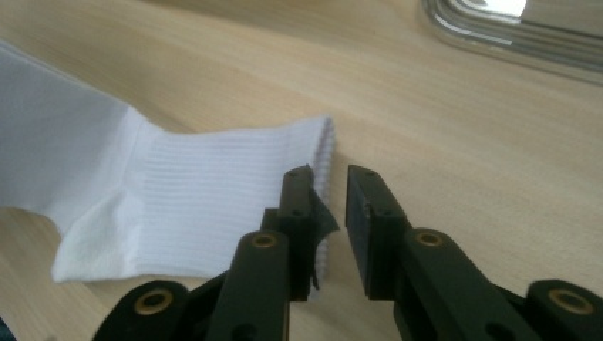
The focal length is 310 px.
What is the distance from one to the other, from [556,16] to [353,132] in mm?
97

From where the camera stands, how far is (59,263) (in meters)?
0.156

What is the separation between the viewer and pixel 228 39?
186 millimetres

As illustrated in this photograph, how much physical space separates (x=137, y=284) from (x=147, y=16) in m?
0.178

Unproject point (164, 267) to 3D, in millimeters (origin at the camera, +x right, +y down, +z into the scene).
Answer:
(-64, 46, 145)

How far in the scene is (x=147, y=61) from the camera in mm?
202

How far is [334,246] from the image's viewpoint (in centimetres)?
13.4

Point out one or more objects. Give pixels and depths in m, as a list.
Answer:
- ribbed cuff (199, 192): 0.157 m

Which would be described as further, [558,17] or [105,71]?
[105,71]

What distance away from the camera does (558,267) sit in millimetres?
109

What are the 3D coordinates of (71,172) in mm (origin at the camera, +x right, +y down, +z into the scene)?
(-127, 1, 170)

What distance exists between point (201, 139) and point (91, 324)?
0.112 metres

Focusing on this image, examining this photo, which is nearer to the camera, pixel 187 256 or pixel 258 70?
pixel 187 256

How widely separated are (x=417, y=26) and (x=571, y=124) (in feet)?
0.256

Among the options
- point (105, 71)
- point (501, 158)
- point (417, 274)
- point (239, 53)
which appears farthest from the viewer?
point (105, 71)

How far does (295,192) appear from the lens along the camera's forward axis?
82 mm

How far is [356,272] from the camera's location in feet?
0.422

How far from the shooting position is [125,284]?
0.525 feet
